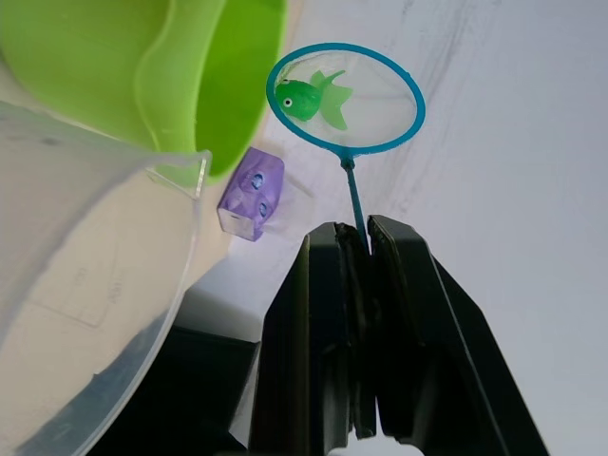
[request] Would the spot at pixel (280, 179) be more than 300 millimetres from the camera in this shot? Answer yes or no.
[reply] Yes.
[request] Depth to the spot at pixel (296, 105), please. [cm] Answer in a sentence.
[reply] From the lens, the spot at pixel (296, 105) is about 16.7 centimetres away.
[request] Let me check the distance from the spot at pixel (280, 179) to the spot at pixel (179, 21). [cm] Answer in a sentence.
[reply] The estimated distance from the spot at pixel (179, 21) to the spot at pixel (280, 179) is 46.8 centimetres.
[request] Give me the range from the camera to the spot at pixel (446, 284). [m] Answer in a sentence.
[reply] From where the picture was taken, the spot at pixel (446, 284) is about 0.066 metres away.
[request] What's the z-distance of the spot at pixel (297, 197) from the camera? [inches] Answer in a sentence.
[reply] The spot at pixel (297, 197) sits 24.3 inches from the camera.
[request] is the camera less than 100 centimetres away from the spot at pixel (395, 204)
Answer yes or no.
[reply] Yes.
